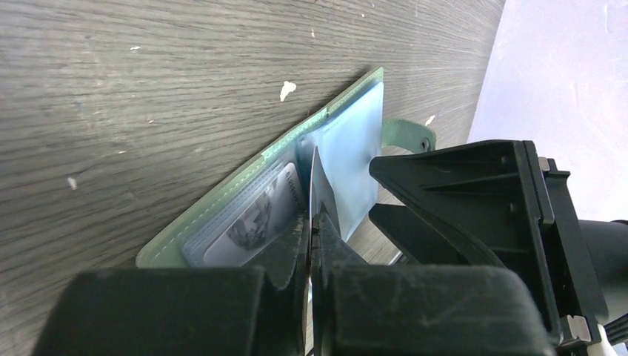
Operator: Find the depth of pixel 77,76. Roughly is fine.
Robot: Its depth is about 72 millimeters.
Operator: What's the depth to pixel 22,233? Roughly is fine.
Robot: It's roughly 73 millimeters from the lens.
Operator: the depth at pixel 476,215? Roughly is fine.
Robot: 158 millimeters or so.
